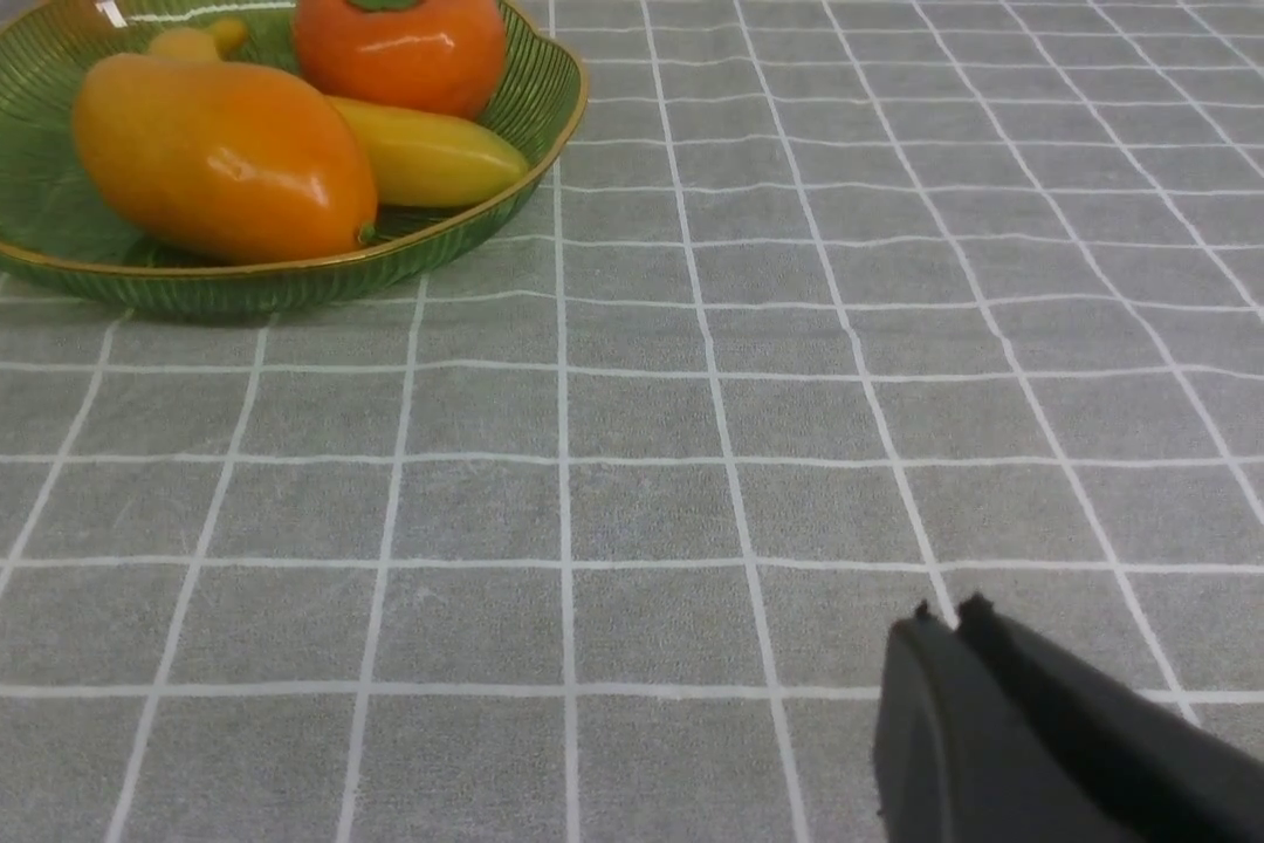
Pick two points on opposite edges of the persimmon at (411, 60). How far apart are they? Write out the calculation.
Actual span ~ 8.1 cm
Opposite edges: (299, 60), (505, 60)
Apparent span = 505 - 299 = 206 px
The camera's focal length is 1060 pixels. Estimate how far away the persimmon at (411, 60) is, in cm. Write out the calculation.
Distance = focal length * actual span / apparent span = 1060 * 8.1 / 206 = 41.7 cm
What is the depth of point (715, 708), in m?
0.247
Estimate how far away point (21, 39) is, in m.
0.428
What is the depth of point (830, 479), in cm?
30.2
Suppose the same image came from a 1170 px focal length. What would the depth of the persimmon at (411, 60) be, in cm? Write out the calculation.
Distance = focal length * actual span / apparent span = 1170 * 8.1 / 206 = 46.0 cm
